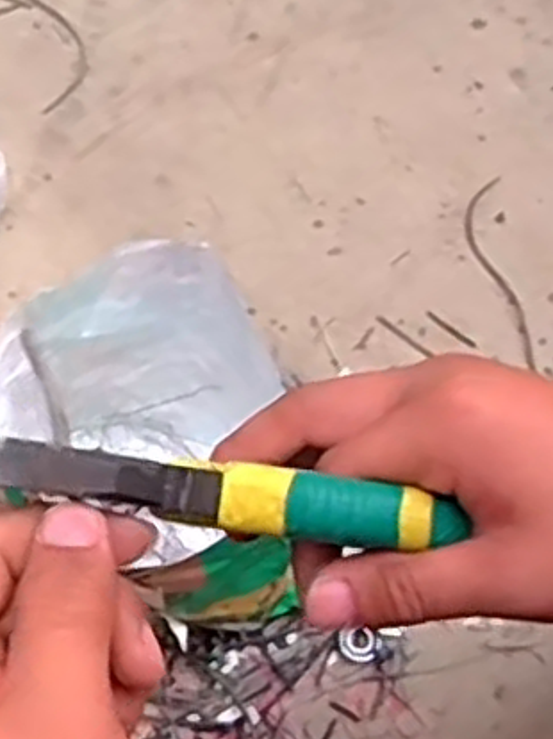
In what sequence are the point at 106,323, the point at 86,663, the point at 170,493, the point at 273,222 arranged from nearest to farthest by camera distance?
the point at 86,663 < the point at 170,493 < the point at 106,323 < the point at 273,222

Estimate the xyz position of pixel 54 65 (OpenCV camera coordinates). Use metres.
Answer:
(-0.239, -0.324, 1.205)

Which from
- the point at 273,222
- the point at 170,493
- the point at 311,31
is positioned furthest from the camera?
the point at 311,31

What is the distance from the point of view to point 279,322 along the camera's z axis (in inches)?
40.54

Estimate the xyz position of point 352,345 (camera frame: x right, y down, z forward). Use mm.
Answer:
(70, -21, 1035)

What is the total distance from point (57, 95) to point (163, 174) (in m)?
0.15

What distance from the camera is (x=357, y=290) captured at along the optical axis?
1.05 m

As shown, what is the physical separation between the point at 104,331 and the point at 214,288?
112 mm

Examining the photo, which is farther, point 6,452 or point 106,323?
point 106,323

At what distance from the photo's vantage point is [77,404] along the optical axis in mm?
929

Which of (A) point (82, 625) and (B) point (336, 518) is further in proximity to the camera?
(B) point (336, 518)

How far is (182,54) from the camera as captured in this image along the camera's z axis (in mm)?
1204

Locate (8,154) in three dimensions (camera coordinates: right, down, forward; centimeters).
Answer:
(-27.4, -21.7, 113.0)

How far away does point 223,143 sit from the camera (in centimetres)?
114.5

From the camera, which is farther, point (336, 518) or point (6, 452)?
point (336, 518)

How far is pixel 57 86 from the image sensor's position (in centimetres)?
118.9

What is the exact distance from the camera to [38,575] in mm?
254

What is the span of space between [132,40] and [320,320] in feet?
1.34

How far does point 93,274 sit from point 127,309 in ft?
0.15

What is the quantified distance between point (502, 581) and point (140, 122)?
0.93 meters

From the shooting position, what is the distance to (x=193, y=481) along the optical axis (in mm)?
286

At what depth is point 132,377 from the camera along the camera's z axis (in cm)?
90.2

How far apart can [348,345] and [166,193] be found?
253 mm
